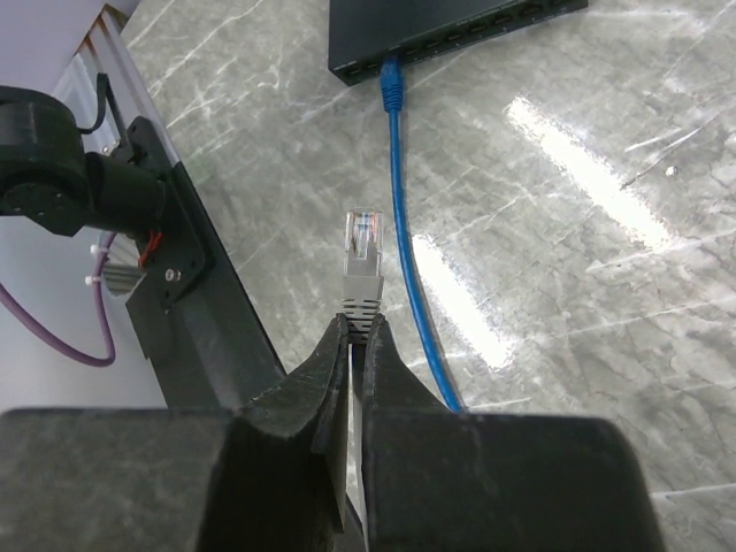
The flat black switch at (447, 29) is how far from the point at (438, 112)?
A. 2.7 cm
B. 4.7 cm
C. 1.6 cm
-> B
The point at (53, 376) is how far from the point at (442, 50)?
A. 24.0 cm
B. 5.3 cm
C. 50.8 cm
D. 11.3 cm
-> C
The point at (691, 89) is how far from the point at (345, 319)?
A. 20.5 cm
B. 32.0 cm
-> A
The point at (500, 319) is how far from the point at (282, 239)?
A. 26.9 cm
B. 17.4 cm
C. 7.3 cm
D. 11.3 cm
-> B
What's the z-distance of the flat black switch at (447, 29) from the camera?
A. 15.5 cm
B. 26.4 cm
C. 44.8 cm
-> B
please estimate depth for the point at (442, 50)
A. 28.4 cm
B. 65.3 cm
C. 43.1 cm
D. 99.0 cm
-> A
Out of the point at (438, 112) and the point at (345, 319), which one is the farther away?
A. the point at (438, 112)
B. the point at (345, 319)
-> A
